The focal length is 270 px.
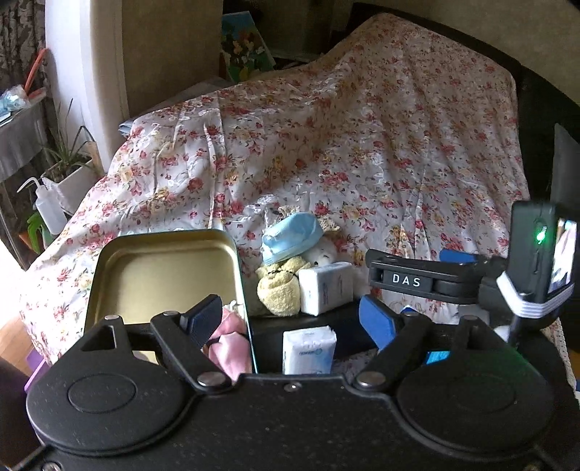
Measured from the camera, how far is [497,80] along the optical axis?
66.4cm

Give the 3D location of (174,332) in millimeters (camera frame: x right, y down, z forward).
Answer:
(-40, 32, 82)

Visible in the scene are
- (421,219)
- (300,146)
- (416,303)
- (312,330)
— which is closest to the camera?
(312,330)

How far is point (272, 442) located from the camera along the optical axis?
0.042 meters

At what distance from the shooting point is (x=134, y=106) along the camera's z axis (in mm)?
438

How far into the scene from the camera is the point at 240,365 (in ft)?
0.792

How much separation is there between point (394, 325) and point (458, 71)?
1027mm

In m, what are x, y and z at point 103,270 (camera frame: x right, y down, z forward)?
(-0.255, 0.045, 0.298)

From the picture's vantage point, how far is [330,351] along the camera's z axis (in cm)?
24.8

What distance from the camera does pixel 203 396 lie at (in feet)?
0.178

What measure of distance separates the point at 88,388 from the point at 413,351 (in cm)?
9.2

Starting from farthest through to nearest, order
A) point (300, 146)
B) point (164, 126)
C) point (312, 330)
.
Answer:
point (300, 146) → point (164, 126) → point (312, 330)

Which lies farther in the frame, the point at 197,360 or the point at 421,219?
the point at 421,219

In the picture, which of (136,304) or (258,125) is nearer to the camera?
(136,304)

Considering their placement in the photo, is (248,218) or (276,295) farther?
(248,218)

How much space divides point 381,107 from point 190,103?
1.584ft

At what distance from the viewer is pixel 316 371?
0.251 metres

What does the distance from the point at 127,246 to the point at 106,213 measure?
9.9 centimetres

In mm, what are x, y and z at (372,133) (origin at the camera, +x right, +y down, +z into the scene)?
(184, -239, 581)

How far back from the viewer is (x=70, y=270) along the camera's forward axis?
11.74 inches

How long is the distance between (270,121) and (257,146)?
76 millimetres

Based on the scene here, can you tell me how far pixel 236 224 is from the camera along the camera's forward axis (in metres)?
0.386

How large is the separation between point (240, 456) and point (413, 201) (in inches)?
19.83
